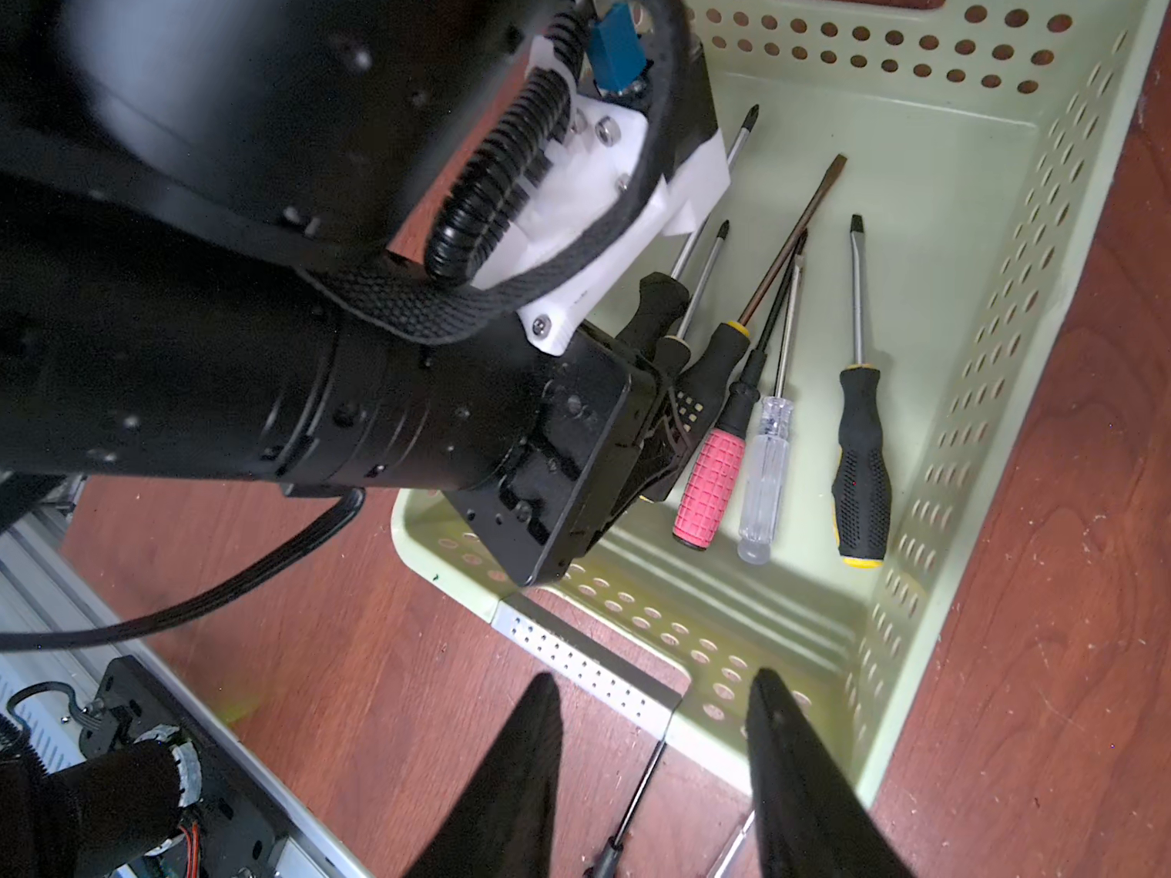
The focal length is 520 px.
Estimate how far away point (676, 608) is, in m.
0.263
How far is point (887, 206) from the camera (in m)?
0.256
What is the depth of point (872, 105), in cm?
26.4
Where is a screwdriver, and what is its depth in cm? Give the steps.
Location: (860, 487)
Edge pixels: (861, 217), (861, 568)
Apparent span = 568 − 217 = 351 px
Physical span ≈ 15.7 cm
Distance from the camera = focal length × physical span / apparent span = 520 × 15.7 / 351 = 23.3 cm
